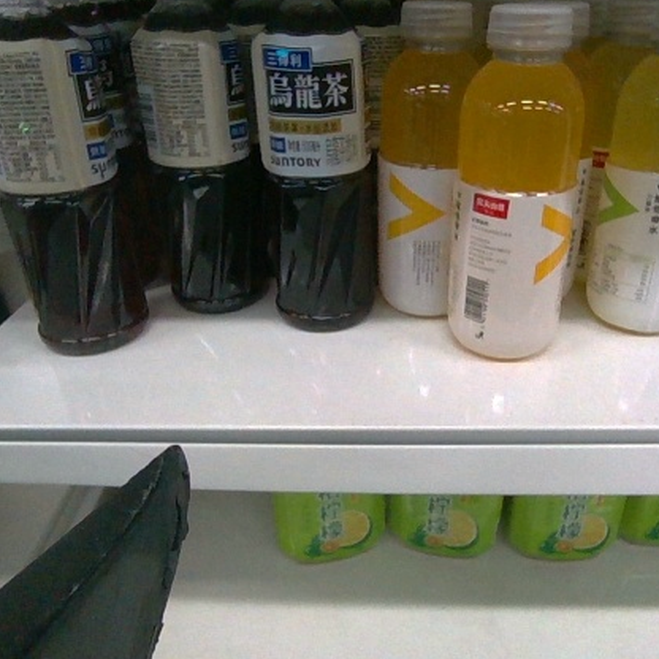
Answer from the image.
1. I need to line up with the white shelf board at (37, 420). How far sideways?
19.6cm left
2. After a 42cm push forward along its pointing axis, is the end effector still shy of the white shelf board at (37, 420)? Answer yes or no.
No
